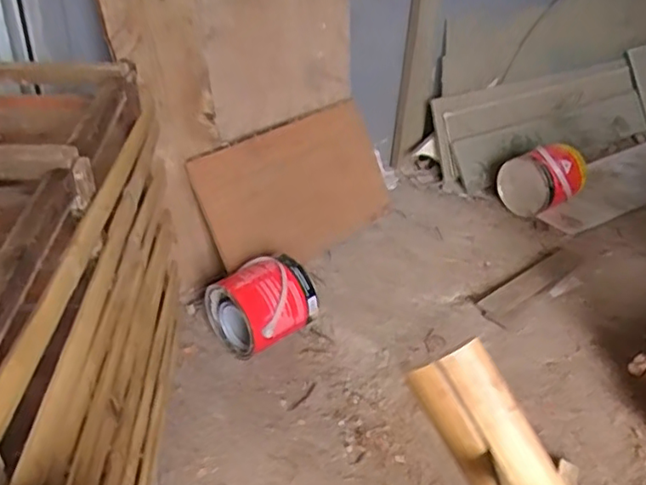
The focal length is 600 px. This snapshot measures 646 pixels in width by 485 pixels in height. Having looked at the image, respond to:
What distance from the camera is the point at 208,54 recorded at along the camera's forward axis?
1.169m

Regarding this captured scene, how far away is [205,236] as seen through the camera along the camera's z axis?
1257 millimetres

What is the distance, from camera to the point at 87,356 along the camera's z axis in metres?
0.555

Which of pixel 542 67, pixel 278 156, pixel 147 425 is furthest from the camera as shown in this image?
pixel 542 67

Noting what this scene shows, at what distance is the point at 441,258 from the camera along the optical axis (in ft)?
4.529

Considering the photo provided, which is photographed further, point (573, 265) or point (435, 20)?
point (435, 20)

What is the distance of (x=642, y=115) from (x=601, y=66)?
220 mm

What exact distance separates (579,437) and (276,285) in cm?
56.9

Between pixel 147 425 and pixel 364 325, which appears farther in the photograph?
pixel 364 325

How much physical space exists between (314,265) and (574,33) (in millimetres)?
1214

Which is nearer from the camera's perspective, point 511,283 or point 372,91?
point 511,283

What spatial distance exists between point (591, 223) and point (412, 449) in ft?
2.810

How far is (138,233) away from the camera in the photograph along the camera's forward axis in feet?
2.553

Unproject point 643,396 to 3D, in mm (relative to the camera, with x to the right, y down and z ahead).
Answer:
(558, 267, 1046)

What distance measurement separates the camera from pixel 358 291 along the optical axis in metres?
1.265

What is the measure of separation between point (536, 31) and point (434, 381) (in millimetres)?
1585

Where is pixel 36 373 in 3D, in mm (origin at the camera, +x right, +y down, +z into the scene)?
(-211, 97, 443)

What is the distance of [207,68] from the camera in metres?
1.176

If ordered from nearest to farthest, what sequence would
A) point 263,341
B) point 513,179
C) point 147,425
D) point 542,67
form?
1. point 147,425
2. point 263,341
3. point 513,179
4. point 542,67

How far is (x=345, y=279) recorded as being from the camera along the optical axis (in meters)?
1.293

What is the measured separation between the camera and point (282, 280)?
1102 mm

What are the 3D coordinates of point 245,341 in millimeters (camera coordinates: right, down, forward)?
(-142, 181, 1102)

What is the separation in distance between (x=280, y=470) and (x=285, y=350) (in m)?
0.263
